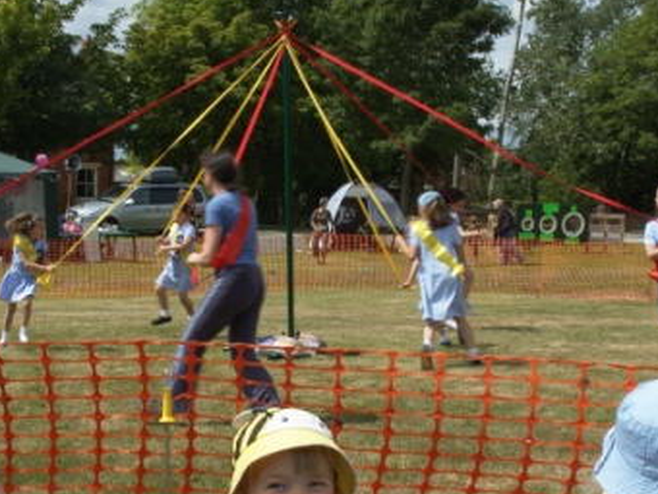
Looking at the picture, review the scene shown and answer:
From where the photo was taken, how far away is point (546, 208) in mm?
33211

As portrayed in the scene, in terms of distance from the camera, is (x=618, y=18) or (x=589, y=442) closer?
(x=589, y=442)

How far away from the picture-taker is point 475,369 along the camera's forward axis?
9.53 meters

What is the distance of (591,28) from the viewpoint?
58875 millimetres

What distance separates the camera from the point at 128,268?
20858 millimetres

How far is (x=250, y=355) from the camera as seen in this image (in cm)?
713

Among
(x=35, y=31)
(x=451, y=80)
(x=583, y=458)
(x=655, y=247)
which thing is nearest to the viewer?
(x=583, y=458)

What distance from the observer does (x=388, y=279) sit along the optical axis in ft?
67.5

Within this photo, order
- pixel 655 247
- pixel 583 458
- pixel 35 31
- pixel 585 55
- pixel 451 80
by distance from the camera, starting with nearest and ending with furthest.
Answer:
pixel 583 458, pixel 655 247, pixel 35 31, pixel 451 80, pixel 585 55

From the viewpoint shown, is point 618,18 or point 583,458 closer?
point 583,458

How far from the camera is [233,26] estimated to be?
4412 centimetres

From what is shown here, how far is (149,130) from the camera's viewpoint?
42358mm

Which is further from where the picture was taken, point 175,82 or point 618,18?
point 618,18

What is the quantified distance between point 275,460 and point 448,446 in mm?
3995

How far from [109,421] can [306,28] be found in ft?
133

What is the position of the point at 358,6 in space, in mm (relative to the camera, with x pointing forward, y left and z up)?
(42048, -1084, 8815)

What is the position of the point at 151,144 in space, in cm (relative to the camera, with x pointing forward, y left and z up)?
(4356, 685, 397)

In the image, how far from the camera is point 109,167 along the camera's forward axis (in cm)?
4542

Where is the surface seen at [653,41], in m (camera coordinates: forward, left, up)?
(50.50, -14.10, 8.92)

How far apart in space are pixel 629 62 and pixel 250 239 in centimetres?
4588

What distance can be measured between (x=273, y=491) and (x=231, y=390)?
19.0 feet

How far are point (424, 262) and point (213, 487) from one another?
4838mm

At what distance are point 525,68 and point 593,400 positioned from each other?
4777cm
